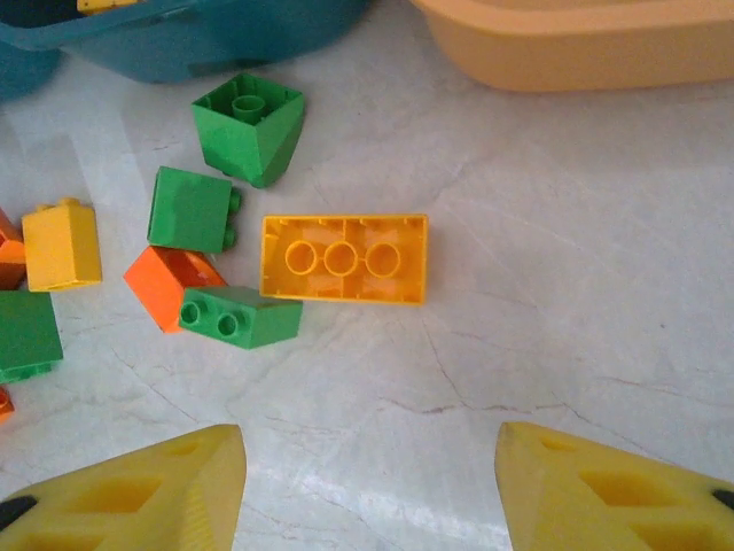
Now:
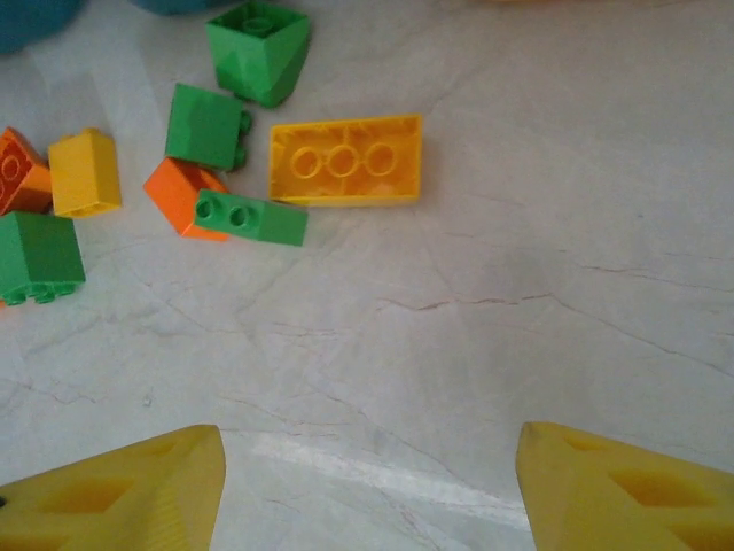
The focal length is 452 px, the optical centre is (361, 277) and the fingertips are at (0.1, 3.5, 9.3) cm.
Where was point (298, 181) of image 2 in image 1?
[293, 277]
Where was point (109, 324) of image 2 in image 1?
[88, 406]
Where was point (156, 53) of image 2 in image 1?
[139, 120]
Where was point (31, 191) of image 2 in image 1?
[4, 265]
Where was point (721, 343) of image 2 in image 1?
out of view
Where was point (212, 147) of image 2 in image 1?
[199, 232]
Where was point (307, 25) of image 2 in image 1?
[302, 103]
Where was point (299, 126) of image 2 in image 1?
[294, 218]
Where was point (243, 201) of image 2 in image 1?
[233, 305]
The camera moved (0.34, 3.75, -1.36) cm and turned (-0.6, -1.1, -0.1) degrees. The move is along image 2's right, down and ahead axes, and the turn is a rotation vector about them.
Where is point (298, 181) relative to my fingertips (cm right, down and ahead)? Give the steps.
In image 1: (293, 277)
Lens distortion: small
With the camera's turn undone = (293, 277) rotated by (0.6, 1.1, 0.1) degrees = (302, 272)
Parallax in y = 272 - 181 = 91 px
Pixels from centre = 272 - 277 = -5 px
Depth = (focal length * move down - pixels from centre * move ahead) / parallax = (452 * 3.75 - (-5) * (-1.36)) / 91 = (1695 - 6.8) / 91 = 1688.2 / 91 = 18.6 cm
Right of the camera = (x - centre x) * depth / focal length = (298 - 361) * 18.6 / 452 = -2.6 cm
Down from the camera = (y - centre y) * depth / focal length = (181 - 277) * 18.6 / 452 = -4.0 cm
Offset = (right, down, depth) - fingertips = (-2.6, -4.0, 18.6) - (0.1, 3.5, 9.3) = (-2.7, -7.5, 9.3) cm
Between the fingers? no
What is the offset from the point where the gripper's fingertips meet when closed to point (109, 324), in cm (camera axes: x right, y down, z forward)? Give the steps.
In image 1: (88, 406)
Lens distortion: small
With the camera's turn undone = (88, 406) rotated by (0.6, 1.1, 0.1) degrees = (100, 399)
Parallax in y = 399 - 324 = 75 px
Pixels from centre = 399 - 277 = 122 px
Depth = (focal length * move down - pixels from centre * move ahead) / parallax = (452 * 3.75 - 122 * (-1.36)) / 75 = (1695 - (-165.92)) / 75 = 1860.92 / 75 = 24.8 cm
Right of the camera = (x - centre x) * depth / focal length = (109 - 361) * 24.8 / 452 = -13.8 cm
Down from the camera = (y - centre y) * depth / focal length = (324 - 277) * 24.8 / 452 = 2.6 cm
Offset = (right, down, depth) - fingertips = (-13.8, 2.6, 24.8) - (0.1, 3.5, 9.3) = (-13.9, -0.9, 15.5) cm
Between the fingers? no
